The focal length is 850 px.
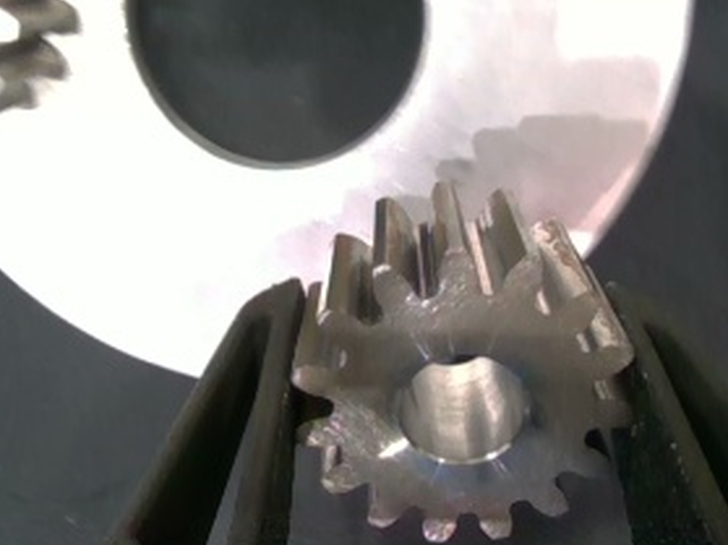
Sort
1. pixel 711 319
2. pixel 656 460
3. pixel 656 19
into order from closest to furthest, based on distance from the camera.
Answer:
pixel 656 460 → pixel 656 19 → pixel 711 319

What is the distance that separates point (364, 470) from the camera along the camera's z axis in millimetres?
109

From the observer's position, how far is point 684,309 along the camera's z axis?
17.0 cm

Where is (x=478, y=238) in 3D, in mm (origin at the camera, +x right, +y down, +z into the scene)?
(15, -4, 112)

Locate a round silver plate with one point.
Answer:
[591, 82]

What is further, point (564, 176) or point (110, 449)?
point (110, 449)

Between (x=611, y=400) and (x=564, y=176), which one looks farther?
(x=564, y=176)

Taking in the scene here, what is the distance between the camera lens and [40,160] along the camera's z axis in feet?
0.506

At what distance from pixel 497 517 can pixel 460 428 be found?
0.54 inches

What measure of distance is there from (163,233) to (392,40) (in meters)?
0.054

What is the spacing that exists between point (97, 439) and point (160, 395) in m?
0.018

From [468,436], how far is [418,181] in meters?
0.061

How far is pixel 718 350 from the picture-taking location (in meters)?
0.174

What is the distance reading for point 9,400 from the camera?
0.176 meters

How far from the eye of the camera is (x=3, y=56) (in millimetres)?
129

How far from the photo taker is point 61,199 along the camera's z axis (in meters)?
0.157

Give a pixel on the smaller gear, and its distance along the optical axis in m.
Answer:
[463, 392], 0.109 m

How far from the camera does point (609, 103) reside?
151 mm

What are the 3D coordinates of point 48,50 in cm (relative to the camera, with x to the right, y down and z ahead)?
(-5.2, -3.6, 14.3)
